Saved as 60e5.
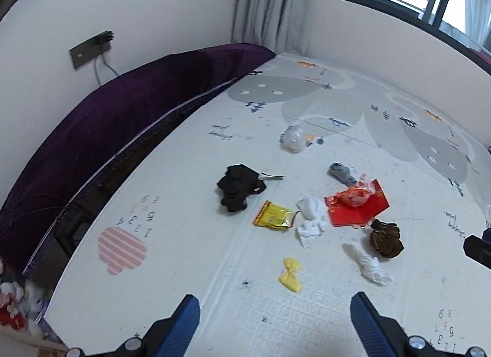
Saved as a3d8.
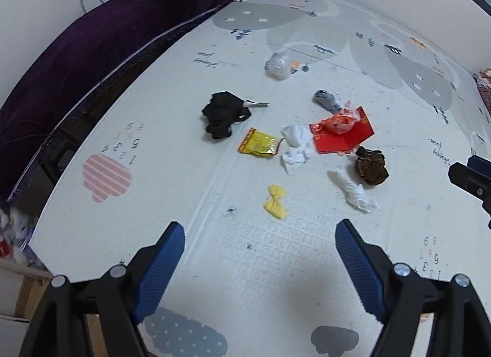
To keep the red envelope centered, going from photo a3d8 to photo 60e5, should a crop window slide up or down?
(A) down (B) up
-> A
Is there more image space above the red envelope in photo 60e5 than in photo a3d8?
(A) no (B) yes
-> B
